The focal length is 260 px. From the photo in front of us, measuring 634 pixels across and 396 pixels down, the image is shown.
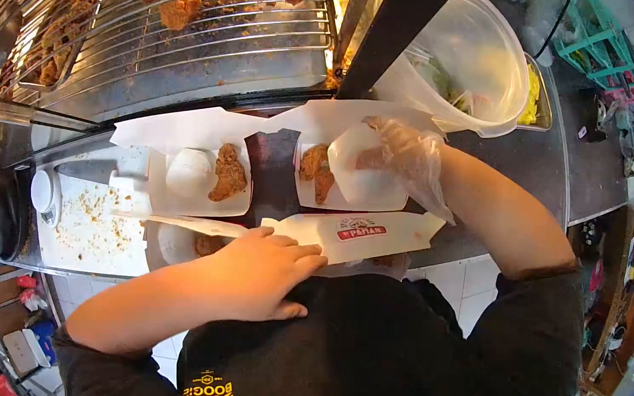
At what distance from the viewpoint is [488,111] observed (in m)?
0.358

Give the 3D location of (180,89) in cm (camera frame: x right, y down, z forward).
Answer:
(-19.6, -16.2, 32.3)

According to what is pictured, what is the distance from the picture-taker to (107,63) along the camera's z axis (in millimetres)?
303

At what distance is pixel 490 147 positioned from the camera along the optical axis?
18.81 inches

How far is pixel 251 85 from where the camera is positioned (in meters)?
0.335

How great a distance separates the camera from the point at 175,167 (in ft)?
1.339

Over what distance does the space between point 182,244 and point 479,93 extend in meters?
0.674

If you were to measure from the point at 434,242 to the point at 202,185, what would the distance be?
0.430 m

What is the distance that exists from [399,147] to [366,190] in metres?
0.069

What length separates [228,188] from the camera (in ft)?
1.371

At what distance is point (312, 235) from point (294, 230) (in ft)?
0.092

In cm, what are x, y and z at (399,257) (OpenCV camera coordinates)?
(14.5, 10.2, 43.0)

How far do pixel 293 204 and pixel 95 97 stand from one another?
41.5cm

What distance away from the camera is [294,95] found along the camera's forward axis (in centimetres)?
33.8

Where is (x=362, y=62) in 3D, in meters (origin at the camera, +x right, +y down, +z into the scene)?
(0.059, -0.164, 0.285)

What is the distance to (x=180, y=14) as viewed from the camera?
0.771 feet

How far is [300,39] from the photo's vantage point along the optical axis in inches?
13.11

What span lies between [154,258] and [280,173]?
28.3 centimetres
